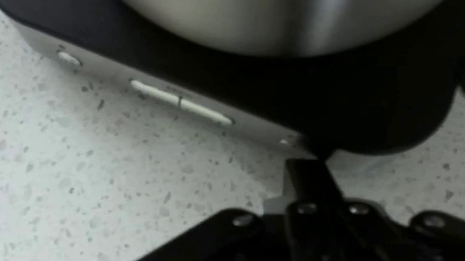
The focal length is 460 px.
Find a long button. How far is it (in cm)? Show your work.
Pixel: (191, 107)
Edge pixels: (179, 102), (233, 123)
Span in the image = √((233 − 179)² + (123 − 102)²) = 58 px
Real span ≈ 2.1 cm
Distance = focal length × real span / span in the image = 460 × 2.1 / 58 = 16.7 cm
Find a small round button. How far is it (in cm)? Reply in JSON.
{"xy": [64, 55], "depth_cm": 16.9}
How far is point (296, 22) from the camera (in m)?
0.128
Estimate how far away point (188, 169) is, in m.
0.182
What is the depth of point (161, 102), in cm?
18.9
